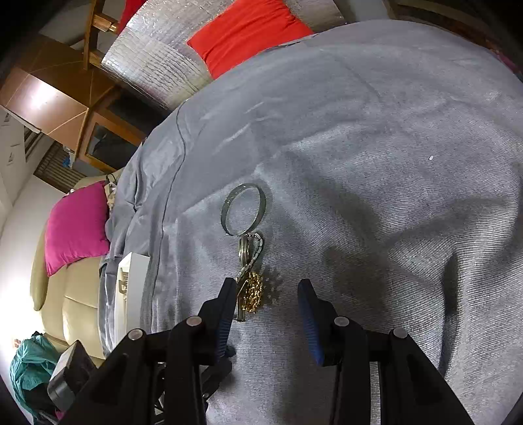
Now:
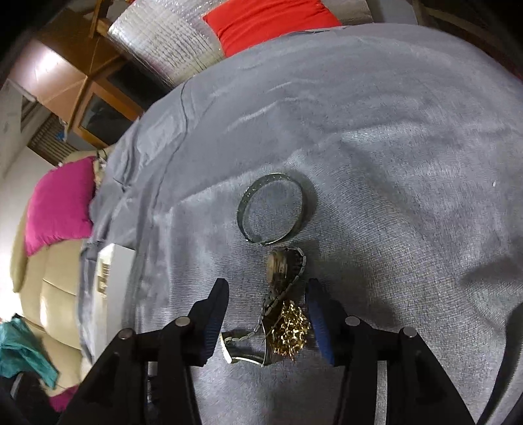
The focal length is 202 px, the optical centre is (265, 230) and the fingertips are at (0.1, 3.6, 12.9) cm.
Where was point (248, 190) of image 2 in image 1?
[227, 198]
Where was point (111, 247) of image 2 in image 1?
[129, 257]
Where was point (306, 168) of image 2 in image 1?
[265, 176]
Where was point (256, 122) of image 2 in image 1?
[235, 142]
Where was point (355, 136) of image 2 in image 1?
[299, 145]
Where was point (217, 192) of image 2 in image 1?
[208, 202]
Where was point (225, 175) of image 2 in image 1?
[213, 189]
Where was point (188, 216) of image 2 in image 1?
[189, 224]
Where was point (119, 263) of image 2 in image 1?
[137, 268]
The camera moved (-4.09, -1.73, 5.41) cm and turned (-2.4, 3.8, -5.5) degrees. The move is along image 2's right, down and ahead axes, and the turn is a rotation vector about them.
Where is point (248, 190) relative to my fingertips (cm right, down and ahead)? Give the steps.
Same point in image 1: (227, 198)
Lens distortion: small
With the camera's turn undone = (227, 198) rotated by (2.4, -3.8, 5.5) degrees = (216, 185)
Shift in x = 216 − 248 = -32 px
Pixels from centre = 216 − 265 = -49 px
Depth = (focal length × move right − pixels from centre × move ahead) ÷ shift = (202 × (-4.09) − (-49) × 5.41) ÷ (-32) = (-826.18 − (-265.09)) ÷ (-32) = -561.09 ÷ (-32) = 17.5 cm
Right of the camera = (x − centre x) × depth ÷ focal length = (248 − 265) × 17.5 ÷ 202 = -1.5 cm
Down from the camera = (y − centre y) × depth ÷ focal length = (190 − 230) × 17.5 ÷ 202 = -3.5 cm
Offset = (right, down, depth) − fingertips = (-1.5, -3.5, 17.5) − (0.1, 3.6, 12.9) = (-1.6, -7.1, 4.6) cm
Between the fingers? no
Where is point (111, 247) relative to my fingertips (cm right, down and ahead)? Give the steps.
Same point in image 1: (129, 257)
Lens distortion: too large to triangulate
Estimated depth ≈ 24.5 cm
Right of the camera ≈ -23.8 cm
Down from the camera ≈ 2.7 cm
Offset = (right, down, depth) − fingertips = (-23.8, 2.7, 24.5) − (0.1, 3.6, 12.9) = (-23.9, -0.9, 11.6) cm
Between the fingers? no
